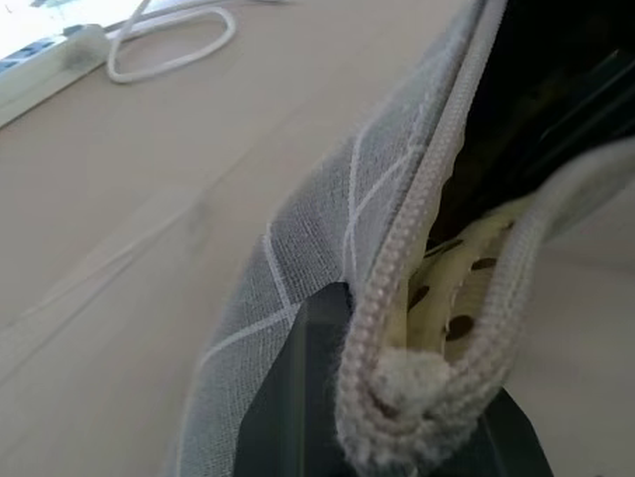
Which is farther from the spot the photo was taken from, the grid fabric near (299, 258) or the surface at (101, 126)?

surface at (101, 126)

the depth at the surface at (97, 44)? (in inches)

19.7

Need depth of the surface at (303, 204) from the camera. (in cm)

11.7

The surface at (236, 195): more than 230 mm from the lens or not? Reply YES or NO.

YES

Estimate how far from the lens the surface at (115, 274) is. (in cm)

25.7

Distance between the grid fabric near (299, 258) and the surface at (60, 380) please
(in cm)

14.7

